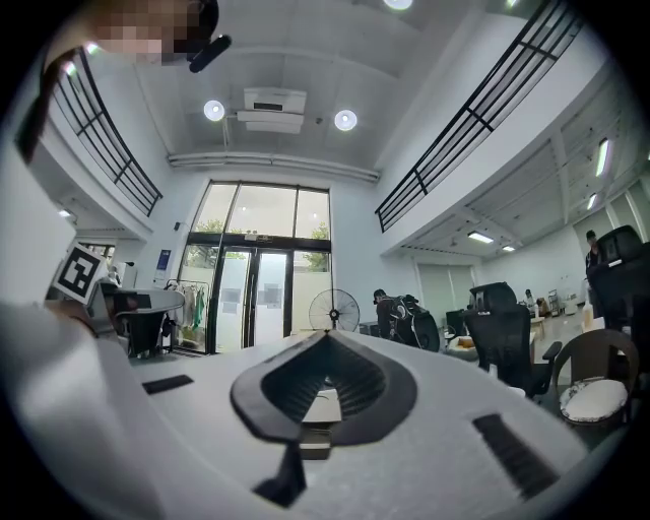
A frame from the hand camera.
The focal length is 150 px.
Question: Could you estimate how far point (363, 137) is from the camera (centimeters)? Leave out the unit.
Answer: 389.2

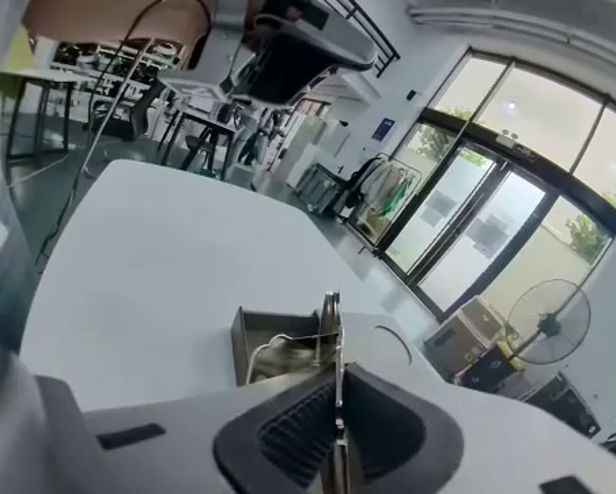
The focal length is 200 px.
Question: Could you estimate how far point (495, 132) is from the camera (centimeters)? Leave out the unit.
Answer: 201.0

